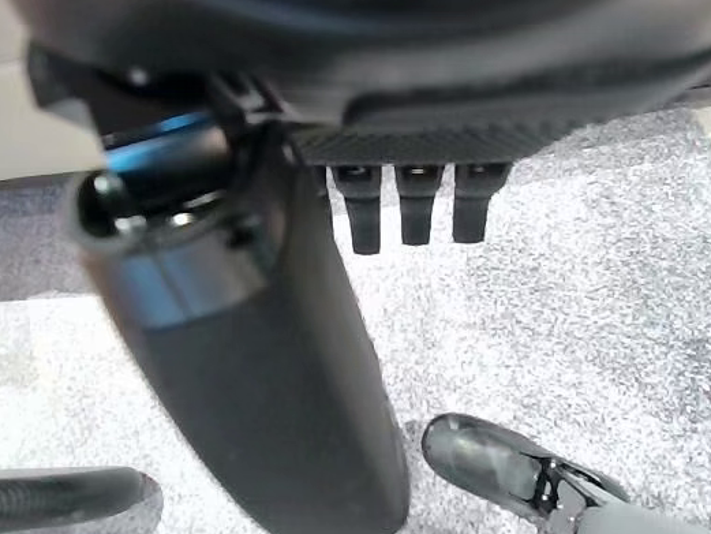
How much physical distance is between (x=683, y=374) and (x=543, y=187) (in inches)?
9.66

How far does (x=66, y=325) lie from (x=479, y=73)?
1.852ft

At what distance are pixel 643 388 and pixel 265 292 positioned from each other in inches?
18.68

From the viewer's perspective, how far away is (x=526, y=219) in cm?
47.6

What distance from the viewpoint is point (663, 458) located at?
0.38 meters

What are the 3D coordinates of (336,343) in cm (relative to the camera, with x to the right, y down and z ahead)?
(-0.3, 1.3, 6.9)

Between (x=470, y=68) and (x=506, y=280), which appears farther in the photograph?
(x=506, y=280)

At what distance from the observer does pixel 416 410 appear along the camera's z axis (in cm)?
42.1

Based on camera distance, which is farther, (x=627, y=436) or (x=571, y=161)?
(x=571, y=161)

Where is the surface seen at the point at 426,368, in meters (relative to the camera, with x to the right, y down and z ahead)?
(0.074, 0.108, 0.435)

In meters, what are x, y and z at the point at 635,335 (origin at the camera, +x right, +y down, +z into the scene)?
(0.293, 0.072, 0.420)

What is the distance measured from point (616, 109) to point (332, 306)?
2.01 inches

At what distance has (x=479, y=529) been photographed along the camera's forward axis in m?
0.38

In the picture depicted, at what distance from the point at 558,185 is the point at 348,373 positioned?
1.613 ft

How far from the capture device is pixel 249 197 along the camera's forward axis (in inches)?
2.12

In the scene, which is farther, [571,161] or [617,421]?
[571,161]

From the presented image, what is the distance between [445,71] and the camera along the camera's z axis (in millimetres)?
51

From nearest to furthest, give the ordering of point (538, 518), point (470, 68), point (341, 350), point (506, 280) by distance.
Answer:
point (470, 68)
point (341, 350)
point (538, 518)
point (506, 280)

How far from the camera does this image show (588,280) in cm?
44.4

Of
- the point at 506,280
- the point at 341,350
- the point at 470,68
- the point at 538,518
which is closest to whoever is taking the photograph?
the point at 470,68

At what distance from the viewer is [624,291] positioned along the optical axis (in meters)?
0.43

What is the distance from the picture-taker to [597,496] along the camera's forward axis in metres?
0.28

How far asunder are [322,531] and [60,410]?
49.5 centimetres
